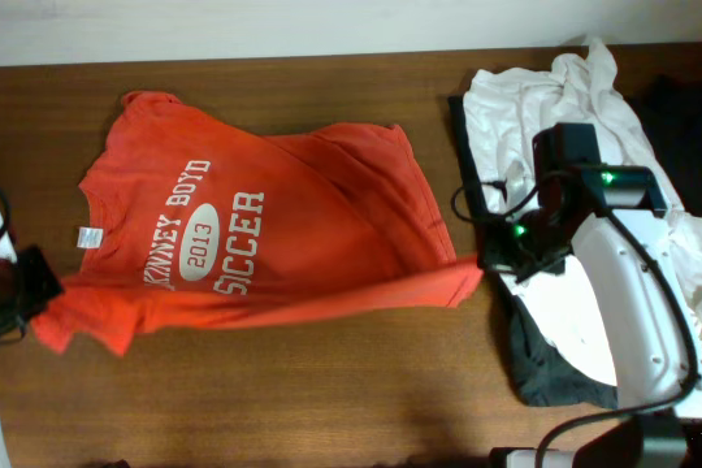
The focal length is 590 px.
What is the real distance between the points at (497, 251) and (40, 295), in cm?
51.0
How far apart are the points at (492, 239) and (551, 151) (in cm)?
12.3
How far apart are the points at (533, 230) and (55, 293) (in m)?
0.514
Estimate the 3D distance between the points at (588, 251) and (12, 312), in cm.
55.5
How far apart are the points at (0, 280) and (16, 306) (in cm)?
6.1
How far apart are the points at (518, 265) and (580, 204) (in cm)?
17.7
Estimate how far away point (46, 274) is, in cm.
63.5
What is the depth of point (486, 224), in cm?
69.6
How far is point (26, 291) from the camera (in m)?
0.612
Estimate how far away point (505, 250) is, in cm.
69.0
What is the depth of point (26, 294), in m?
0.613
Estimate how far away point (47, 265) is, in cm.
63.7
